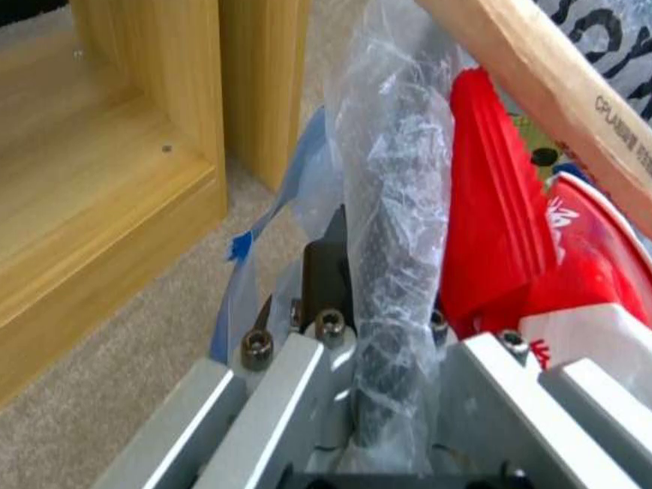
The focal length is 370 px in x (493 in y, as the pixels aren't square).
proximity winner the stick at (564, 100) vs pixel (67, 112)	The stick at (564, 100)
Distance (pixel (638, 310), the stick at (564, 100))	6.1 cm
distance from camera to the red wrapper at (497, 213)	10.6 cm
